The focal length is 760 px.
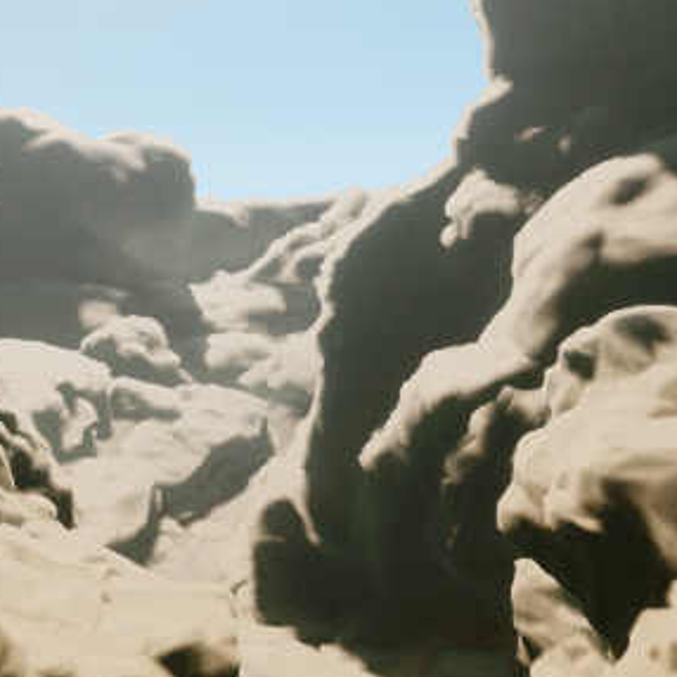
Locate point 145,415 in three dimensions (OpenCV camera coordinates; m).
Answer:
(-14.30, 5.38, 57.36)

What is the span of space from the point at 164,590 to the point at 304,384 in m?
61.3

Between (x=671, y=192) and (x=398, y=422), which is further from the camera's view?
(x=398, y=422)

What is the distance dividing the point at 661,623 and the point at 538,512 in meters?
3.51

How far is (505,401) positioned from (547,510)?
39.3ft

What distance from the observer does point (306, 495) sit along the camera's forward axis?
39229mm

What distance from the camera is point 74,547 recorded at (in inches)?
499

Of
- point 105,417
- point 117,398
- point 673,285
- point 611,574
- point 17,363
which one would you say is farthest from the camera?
point 117,398

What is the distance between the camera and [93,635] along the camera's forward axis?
10.4m

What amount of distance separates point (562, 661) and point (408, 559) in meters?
13.0

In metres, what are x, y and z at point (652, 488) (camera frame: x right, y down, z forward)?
(4.86, 2.25, 12.00)

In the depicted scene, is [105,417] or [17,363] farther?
[105,417]

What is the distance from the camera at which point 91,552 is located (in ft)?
41.8

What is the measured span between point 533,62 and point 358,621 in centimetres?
2723

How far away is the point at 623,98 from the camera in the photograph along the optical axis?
34.0m

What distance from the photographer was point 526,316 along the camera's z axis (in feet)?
86.1

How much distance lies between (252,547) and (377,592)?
35.5ft

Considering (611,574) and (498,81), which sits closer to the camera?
(611,574)

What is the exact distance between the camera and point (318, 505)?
1545 inches

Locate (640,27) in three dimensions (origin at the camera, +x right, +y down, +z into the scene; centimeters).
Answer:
(1441, -1494, 3458)

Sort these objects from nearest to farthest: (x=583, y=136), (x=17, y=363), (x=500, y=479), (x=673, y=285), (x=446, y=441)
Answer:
(x=673, y=285) < (x=500, y=479) < (x=446, y=441) < (x=583, y=136) < (x=17, y=363)

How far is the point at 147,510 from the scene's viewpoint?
45462 millimetres

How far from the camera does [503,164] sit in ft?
113
